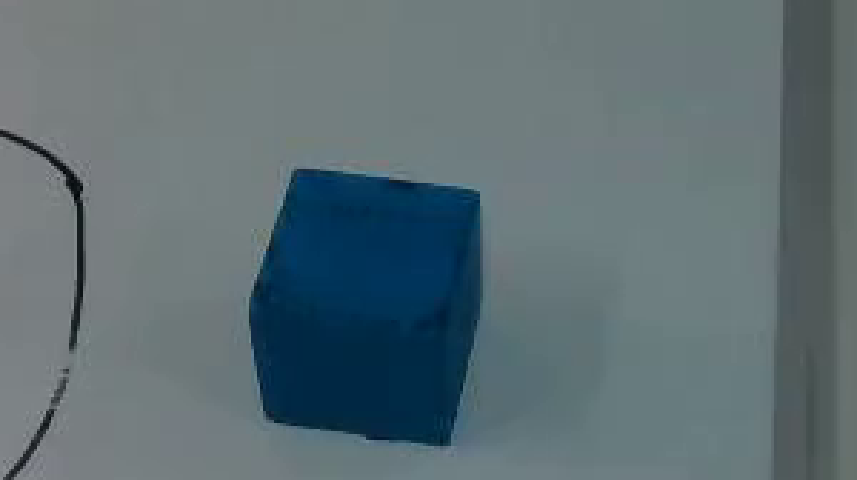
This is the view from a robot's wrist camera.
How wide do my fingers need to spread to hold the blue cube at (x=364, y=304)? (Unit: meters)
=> About 0.057 meters.
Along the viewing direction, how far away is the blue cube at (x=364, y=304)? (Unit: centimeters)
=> Estimated at 41.8 centimeters.
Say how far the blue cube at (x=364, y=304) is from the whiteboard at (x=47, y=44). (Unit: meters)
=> Looks like 0.196 meters.
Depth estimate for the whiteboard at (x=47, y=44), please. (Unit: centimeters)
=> Close to 55.3 centimeters.
